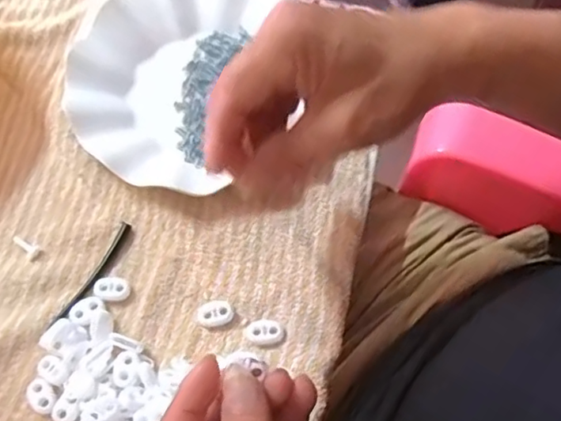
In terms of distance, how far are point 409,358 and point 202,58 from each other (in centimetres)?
26.5

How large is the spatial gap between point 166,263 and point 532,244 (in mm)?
263

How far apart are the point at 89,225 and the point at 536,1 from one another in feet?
4.387

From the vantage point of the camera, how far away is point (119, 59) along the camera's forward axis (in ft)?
1.518

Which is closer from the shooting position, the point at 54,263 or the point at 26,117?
the point at 54,263

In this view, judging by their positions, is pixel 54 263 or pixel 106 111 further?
pixel 106 111

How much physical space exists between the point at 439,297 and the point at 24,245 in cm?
27.7

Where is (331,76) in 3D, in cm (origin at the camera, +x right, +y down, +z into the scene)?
(2.3, -5.8, 28.8)

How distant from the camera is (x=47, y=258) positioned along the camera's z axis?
392mm

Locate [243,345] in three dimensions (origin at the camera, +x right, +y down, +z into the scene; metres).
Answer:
(-0.023, 0.084, 0.354)

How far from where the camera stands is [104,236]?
0.399 metres

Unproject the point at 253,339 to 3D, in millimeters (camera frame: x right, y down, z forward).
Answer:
(-17, 81, 355)

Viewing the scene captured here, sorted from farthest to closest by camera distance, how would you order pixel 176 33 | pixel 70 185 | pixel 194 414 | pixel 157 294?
pixel 176 33
pixel 70 185
pixel 157 294
pixel 194 414

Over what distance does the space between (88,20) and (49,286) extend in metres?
0.199

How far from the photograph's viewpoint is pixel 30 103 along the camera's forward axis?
17.80 inches

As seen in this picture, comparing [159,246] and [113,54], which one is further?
[113,54]

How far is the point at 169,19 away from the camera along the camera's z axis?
481 millimetres

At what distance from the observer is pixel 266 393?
0.248 m

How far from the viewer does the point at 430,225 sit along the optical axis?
442 mm

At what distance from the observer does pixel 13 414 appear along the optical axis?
1.119ft

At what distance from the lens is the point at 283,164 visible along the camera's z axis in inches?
11.77

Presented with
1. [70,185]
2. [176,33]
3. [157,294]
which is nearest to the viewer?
[157,294]

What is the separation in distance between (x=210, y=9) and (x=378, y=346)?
0.924ft
